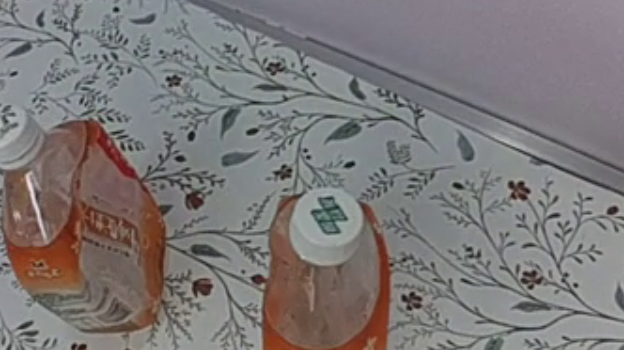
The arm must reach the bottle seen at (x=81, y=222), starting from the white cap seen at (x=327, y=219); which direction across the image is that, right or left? left
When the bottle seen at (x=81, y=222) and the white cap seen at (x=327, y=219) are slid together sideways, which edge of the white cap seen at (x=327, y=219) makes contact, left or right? left
